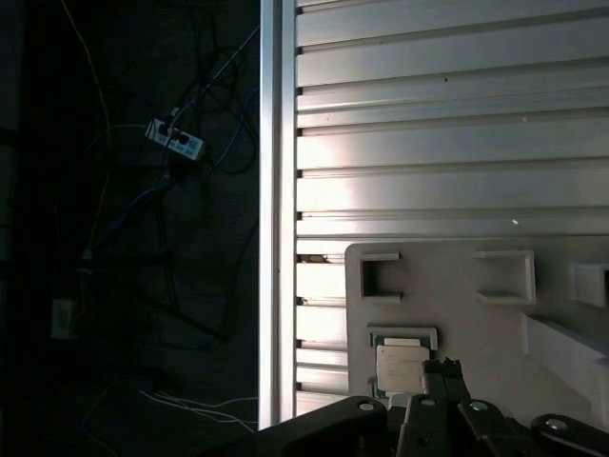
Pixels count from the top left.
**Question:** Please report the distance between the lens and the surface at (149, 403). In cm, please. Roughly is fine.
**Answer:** 130

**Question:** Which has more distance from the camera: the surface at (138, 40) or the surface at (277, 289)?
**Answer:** surface at (138, 40)

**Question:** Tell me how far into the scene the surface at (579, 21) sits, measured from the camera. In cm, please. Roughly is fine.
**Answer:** 29

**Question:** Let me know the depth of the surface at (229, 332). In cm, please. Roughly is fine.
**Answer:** 123

